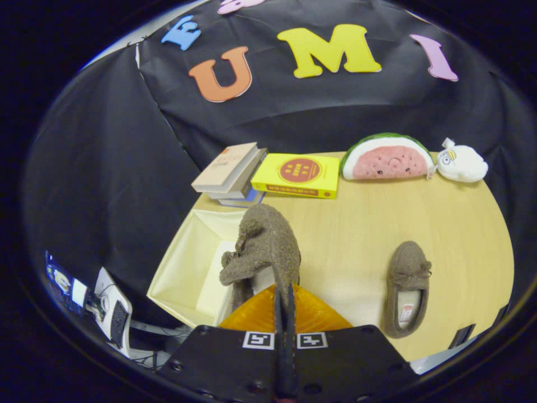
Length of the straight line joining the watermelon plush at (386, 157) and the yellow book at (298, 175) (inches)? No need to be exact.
Somewhere around 11 inches.
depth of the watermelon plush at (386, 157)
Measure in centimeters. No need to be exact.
I'd estimate 45 centimeters.
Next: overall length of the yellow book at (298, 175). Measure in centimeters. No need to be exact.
It measures roughly 26 centimeters.
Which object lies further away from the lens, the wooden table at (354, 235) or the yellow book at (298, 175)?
the yellow book
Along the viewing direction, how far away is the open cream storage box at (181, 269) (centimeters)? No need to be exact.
The open cream storage box at (181, 269) sits about 33 centimeters away.
